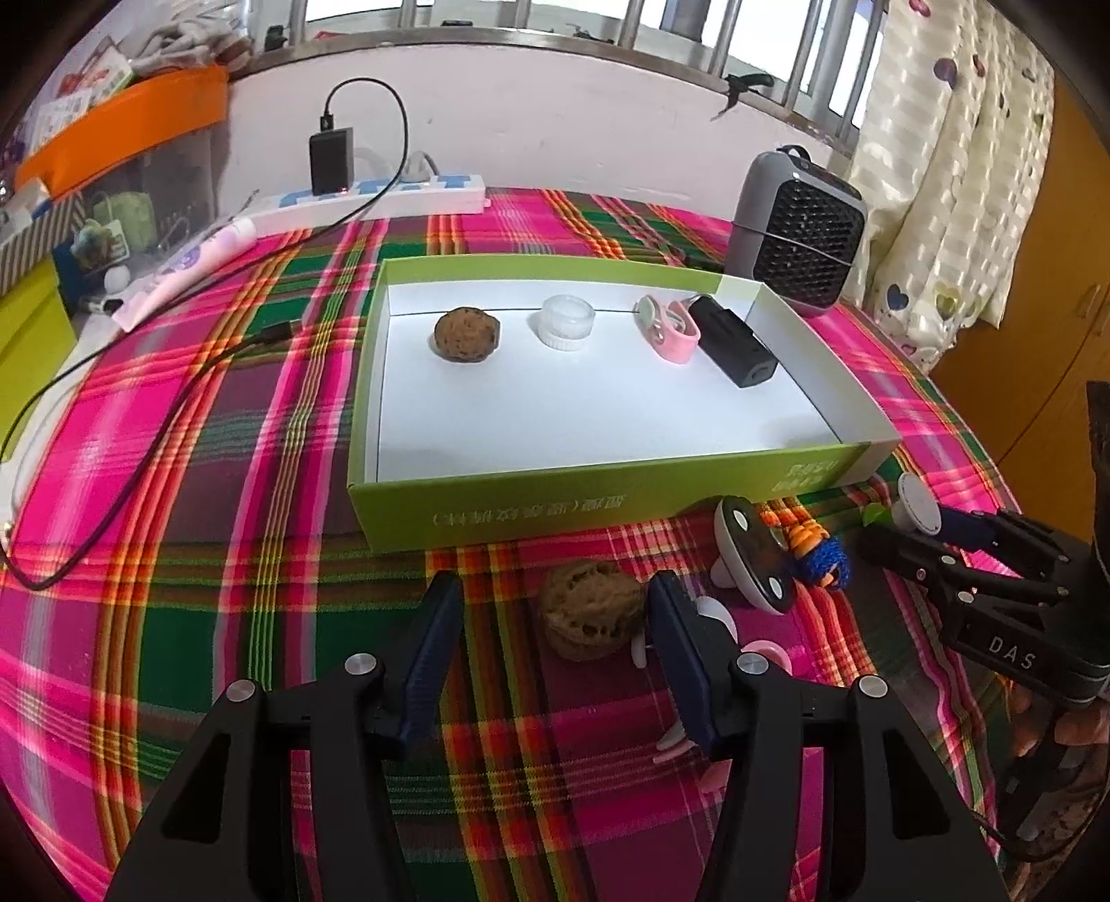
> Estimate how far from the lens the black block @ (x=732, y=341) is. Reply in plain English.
About 215 millimeters.
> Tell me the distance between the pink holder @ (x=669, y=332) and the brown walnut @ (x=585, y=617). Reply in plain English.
Looks like 162 millimeters.
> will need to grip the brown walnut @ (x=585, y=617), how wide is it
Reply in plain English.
Approximately 28 millimeters.
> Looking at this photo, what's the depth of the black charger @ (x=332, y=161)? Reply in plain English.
It's roughly 277 millimeters from the lens.
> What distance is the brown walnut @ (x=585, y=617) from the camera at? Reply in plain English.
104 millimeters.
